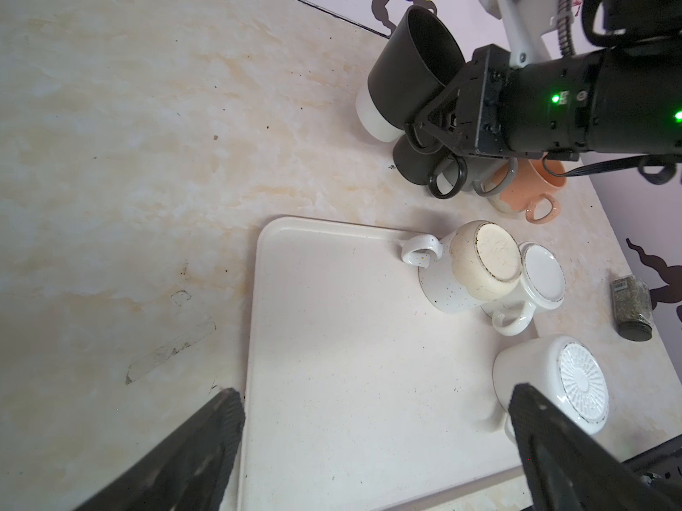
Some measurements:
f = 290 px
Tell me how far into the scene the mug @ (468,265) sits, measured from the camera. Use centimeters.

Roughly 30.0 centimeters

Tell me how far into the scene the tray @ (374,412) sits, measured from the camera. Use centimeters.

Roughly 28.6 centimeters

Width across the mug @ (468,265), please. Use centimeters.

Roughly 11.7 centimeters

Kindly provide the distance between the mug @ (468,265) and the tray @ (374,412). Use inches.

Roughly 6.7 inches

